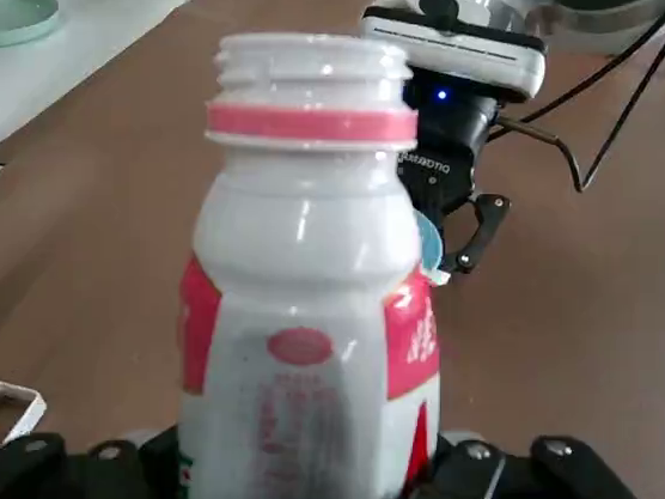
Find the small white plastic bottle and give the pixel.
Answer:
[307, 299]
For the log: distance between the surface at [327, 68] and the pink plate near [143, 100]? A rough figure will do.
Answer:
not visible
